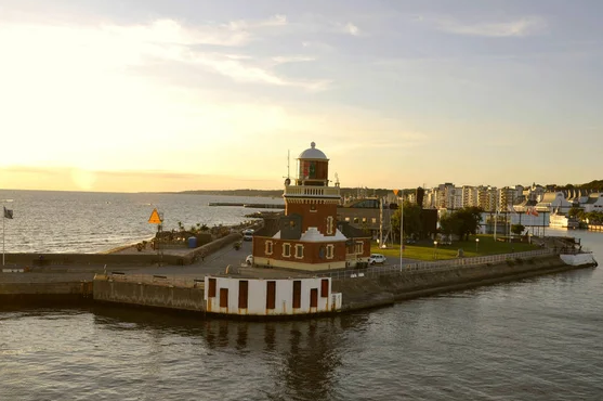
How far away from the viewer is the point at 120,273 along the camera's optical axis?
59677mm

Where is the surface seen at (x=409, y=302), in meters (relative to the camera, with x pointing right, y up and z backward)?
(12.09, -11.44, -64.26)

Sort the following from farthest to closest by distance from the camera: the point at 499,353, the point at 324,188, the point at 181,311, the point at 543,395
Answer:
the point at 324,188 → the point at 181,311 → the point at 499,353 → the point at 543,395

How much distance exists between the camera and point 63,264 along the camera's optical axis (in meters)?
65.2

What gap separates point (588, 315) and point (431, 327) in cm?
1907

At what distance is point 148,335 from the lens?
47157 millimetres

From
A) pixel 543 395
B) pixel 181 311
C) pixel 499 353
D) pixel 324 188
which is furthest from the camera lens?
pixel 324 188

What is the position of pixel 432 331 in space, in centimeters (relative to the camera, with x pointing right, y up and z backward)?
(1168, -1164, -5129)

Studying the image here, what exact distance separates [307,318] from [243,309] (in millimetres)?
6156

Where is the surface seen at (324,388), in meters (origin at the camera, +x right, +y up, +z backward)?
(1.44, -11.92, -36.48)

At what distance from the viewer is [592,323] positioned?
55770mm

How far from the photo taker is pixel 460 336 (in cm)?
4950

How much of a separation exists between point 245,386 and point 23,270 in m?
35.7

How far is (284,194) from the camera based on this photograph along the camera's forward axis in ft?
213

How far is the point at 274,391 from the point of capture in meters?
35.7

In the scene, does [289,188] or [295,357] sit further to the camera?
[289,188]

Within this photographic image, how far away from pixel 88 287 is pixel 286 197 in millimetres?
23087

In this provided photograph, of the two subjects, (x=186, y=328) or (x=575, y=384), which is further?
(x=186, y=328)

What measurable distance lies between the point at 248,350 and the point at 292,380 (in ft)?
22.2

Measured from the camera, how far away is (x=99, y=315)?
53.5 m

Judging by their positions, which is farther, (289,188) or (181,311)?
(289,188)

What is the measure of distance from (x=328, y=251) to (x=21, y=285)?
3166cm

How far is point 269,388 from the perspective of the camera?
3621cm
